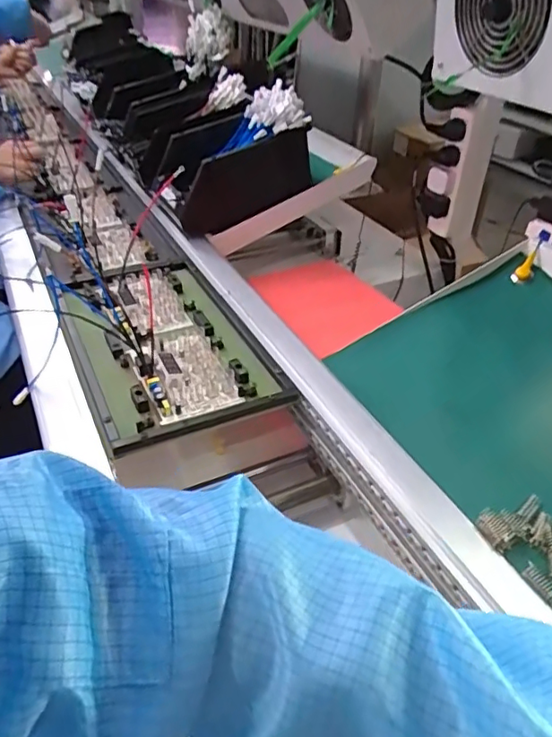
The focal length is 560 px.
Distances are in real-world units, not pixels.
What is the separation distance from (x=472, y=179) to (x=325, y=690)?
955 mm

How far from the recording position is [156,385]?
1.956ft

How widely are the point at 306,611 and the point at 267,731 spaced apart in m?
0.04

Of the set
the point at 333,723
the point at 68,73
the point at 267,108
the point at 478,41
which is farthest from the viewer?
the point at 68,73

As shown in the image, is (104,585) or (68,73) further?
(68,73)

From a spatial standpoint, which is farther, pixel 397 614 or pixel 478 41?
pixel 478 41

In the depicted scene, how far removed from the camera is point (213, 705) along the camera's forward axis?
20.9cm

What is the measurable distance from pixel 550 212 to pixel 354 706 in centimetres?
76.7

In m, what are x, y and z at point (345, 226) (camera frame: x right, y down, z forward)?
(0.132, -0.270, 1.063)

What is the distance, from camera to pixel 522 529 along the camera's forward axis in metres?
0.44

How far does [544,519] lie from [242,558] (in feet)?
1.03

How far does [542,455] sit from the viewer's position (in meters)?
0.59

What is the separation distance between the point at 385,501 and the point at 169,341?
1.038 ft

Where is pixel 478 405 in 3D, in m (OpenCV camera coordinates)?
(0.229, 0.042, 0.632)

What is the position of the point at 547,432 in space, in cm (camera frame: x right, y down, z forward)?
(28.8, 6.8, 59.4)

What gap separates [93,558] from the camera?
0.728ft

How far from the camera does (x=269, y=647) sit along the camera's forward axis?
8.14 inches

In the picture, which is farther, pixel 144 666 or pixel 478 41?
pixel 478 41

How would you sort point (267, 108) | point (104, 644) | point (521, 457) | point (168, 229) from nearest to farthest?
point (104, 644), point (521, 457), point (168, 229), point (267, 108)

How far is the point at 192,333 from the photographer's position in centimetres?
67.4

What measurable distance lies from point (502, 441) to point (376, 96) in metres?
2.33

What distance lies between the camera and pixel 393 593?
216 mm

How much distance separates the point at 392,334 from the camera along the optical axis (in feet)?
2.16
